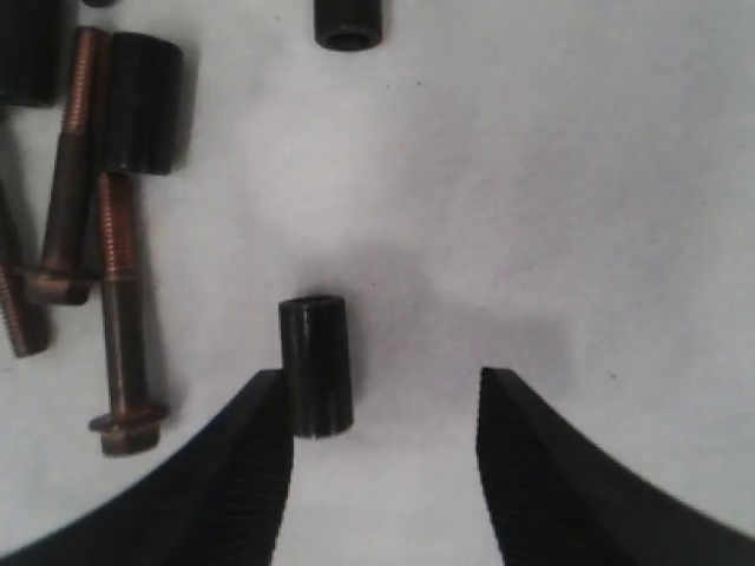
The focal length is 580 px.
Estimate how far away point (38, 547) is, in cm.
6.2
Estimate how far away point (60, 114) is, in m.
0.153
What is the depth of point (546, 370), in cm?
15.0
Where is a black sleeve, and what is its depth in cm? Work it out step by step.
Pixel: (315, 366)
Endpoints: (281, 369), (349, 364)
Span in pixels = √((349 − 281)² + (369 − 364)²) = 68 px
True span ≈ 1.7 cm
Depth = focal length × true span / span in pixels = 580 × 1.7 / 68 = 14.5 cm
